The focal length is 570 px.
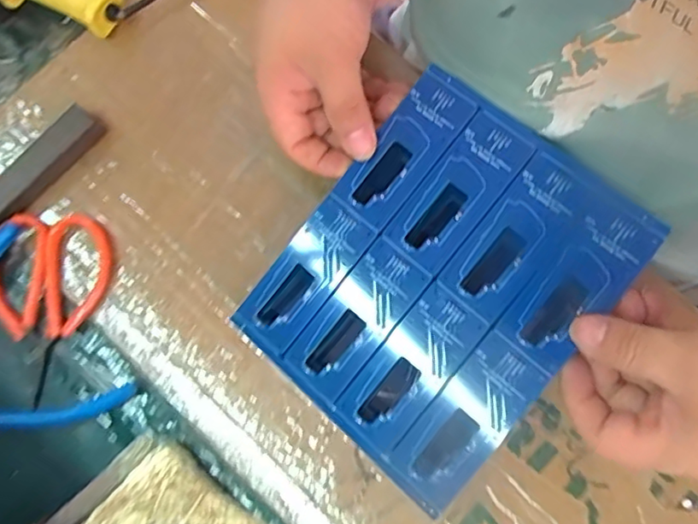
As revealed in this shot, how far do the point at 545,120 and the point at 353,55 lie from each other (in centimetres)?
11.1

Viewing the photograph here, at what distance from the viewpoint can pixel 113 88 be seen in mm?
406

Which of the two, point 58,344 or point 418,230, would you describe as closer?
point 418,230

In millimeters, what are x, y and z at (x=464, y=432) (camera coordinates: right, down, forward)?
(61, 89, 294)

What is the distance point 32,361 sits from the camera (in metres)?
0.382

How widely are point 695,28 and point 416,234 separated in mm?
167

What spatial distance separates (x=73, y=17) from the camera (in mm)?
425

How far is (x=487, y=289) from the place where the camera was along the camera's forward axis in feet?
0.981

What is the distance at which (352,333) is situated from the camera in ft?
1.068

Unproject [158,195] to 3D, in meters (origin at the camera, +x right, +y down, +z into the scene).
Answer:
(-0.121, -0.044, 0.391)

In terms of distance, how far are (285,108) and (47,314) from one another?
0.655 feet

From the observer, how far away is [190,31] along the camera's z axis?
410 mm

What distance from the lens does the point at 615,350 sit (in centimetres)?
25.5

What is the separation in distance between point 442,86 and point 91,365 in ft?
0.906

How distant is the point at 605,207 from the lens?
28.2cm

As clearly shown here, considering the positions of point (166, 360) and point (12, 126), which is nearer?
point (166, 360)

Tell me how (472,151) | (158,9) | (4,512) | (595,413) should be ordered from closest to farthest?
(595,413)
(472,151)
(4,512)
(158,9)

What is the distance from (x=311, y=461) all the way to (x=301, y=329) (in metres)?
0.081

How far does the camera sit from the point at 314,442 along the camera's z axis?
0.351m

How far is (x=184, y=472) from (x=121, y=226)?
0.160 meters

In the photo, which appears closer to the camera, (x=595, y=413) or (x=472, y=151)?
(x=595, y=413)

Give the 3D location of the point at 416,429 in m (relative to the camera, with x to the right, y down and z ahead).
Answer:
(0.037, 0.089, 0.304)

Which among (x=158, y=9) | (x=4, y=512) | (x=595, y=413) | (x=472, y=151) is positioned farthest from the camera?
(x=158, y=9)
